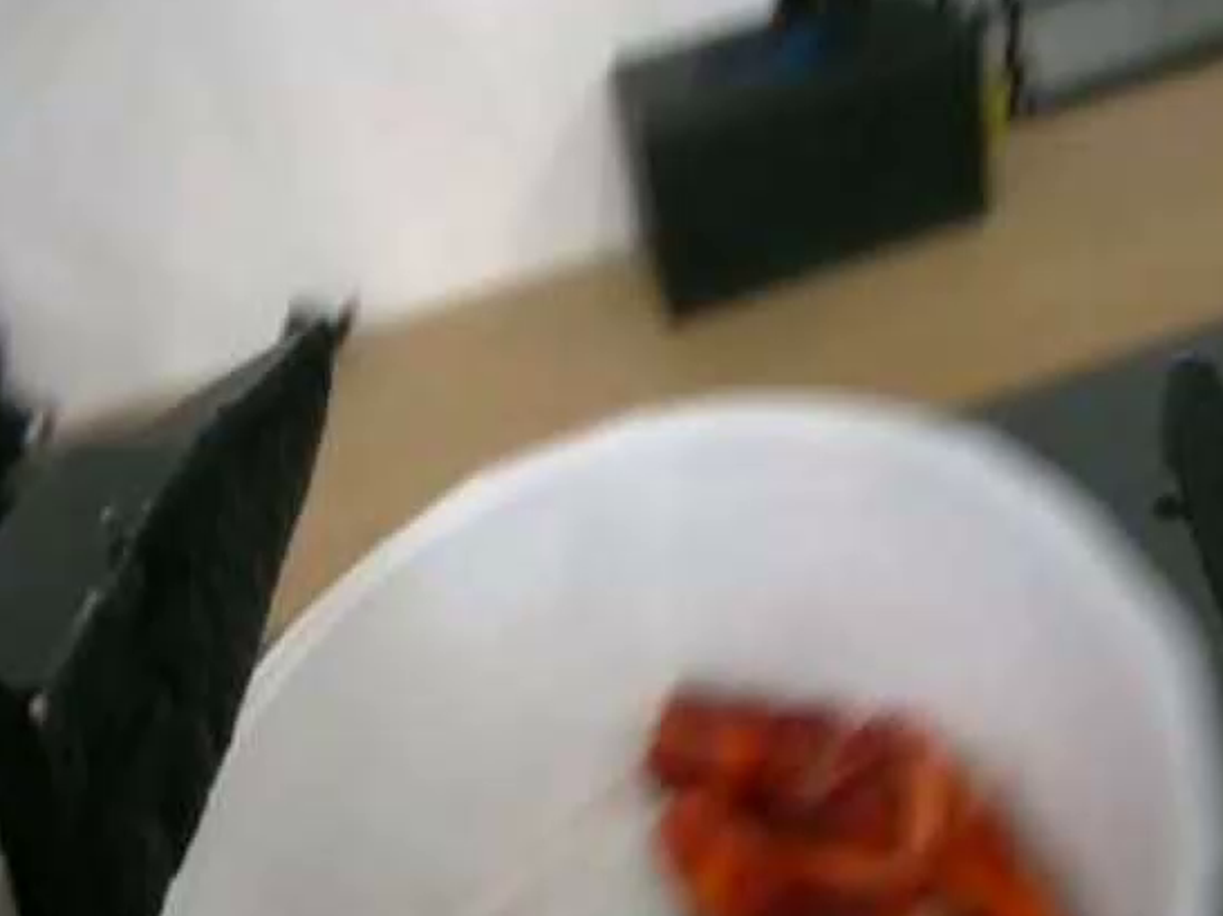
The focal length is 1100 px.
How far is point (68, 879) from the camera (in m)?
0.08
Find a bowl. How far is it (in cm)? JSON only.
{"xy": [527, 840], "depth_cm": 33.5}
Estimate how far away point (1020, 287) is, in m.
0.59
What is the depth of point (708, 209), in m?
0.62
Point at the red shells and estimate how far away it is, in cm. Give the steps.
Location: (861, 881)
Endpoints: (685, 905), (1042, 886)
Apparent size = √((1042 - 685)² + (905 - 886)²) = 358 px
Real size ≈ 10.1 cm
Depth = focal length · real size / apparent size = 1100 · 10.1 / 358 = 31.0 cm
